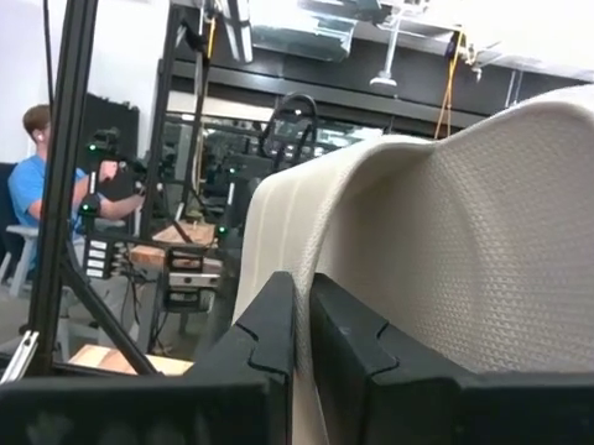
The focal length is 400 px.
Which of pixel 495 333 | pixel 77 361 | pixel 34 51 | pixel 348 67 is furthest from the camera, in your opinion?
pixel 348 67

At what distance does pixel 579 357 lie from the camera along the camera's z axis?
10.2 cm

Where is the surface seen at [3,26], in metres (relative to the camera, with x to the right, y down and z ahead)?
(-2.741, -1.830, 3.533)

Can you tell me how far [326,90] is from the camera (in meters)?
4.530

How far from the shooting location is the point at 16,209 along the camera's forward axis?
1930mm

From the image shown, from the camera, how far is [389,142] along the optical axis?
0.114m

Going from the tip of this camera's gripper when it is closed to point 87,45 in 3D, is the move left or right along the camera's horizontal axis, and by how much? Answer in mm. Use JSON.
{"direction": "left", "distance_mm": 319}

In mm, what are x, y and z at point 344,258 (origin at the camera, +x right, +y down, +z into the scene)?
(18, 14, 157)

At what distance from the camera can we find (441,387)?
0.143 feet

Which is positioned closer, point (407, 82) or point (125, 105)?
point (125, 105)

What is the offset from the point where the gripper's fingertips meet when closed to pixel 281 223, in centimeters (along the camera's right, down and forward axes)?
(-0.8, -1.7, 1.0)

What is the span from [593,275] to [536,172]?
0.029 meters

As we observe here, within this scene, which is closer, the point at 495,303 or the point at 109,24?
the point at 495,303

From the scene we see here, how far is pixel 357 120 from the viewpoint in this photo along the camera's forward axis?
462.2 centimetres

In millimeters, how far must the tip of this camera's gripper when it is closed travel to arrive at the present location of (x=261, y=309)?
31

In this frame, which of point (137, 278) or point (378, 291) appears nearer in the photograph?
point (378, 291)

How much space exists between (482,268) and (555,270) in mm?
18

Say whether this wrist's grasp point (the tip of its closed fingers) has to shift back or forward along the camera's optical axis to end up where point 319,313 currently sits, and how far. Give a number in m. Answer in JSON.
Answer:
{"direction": "back", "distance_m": 0.021}

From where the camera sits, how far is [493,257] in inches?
4.77

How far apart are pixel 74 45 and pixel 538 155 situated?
0.658 m

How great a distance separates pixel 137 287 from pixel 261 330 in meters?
1.881

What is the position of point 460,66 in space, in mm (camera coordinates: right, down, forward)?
(1805, -1732, 4550)

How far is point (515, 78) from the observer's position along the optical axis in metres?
4.539

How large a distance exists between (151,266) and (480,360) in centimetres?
166.6

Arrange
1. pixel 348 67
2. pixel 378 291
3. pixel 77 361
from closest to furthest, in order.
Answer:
pixel 378 291 → pixel 77 361 → pixel 348 67

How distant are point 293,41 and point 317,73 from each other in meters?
0.512

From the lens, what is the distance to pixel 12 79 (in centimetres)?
357.6
